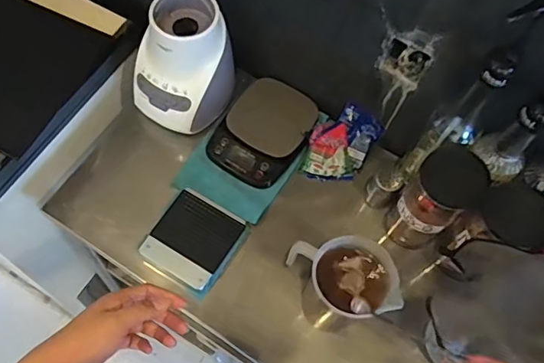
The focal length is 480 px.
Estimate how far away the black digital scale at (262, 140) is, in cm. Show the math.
Edges: (292, 87), (233, 176)
Physical size ≈ 19.4 cm
Size in the image = √((292 − 233)² + (176 − 87)²) = 107 px
Distance from the camera = focal length × physical size ÷ size in the image = 480 × 19.4 ÷ 107 = 87.0 cm
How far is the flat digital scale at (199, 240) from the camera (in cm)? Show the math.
Edges: (212, 203), (166, 275)
Physical size ≈ 14.7 cm
Size in the image = √((212 − 166)² + (275 − 203)²) = 85 px
Distance from the camera = focal length × physical size ÷ size in the image = 480 × 14.7 ÷ 85 = 83.0 cm
